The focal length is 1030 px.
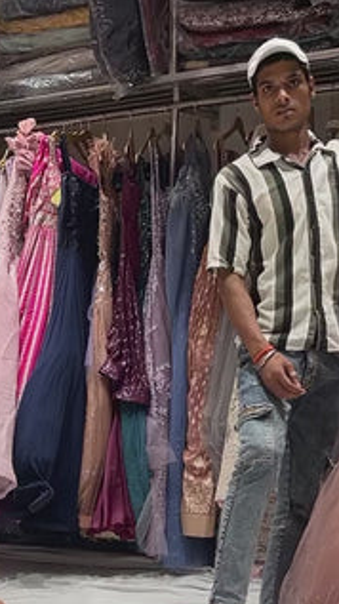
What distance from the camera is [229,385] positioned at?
327 cm

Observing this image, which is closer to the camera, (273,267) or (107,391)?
(273,267)

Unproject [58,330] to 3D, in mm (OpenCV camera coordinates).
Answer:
(-367, 94, 3378)

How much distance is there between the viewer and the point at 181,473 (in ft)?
10.7

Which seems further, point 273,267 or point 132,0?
point 132,0

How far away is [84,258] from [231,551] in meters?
1.69

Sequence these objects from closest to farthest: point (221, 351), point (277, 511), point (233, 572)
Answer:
point (233, 572) < point (277, 511) < point (221, 351)

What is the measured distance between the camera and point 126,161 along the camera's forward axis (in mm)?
3598

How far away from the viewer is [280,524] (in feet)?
7.93

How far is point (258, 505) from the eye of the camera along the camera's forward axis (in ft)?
6.92

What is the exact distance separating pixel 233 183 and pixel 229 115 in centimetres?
182

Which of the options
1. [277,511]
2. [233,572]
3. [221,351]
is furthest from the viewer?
[221,351]

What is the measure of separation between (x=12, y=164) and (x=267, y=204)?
149 cm

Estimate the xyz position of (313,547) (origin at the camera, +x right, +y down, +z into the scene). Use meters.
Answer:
(0.32, 0.54, 2.27)

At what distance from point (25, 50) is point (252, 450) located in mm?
2233

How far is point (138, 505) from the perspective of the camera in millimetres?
3293

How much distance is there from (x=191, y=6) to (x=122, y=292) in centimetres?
98

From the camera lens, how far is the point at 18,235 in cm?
350

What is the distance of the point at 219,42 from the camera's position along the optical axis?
3540mm

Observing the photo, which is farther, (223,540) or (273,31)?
(273,31)

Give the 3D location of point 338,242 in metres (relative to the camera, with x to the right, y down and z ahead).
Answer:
(0.36, -0.12, 2.29)

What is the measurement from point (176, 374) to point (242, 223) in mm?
1150

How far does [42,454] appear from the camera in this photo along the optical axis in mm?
3206
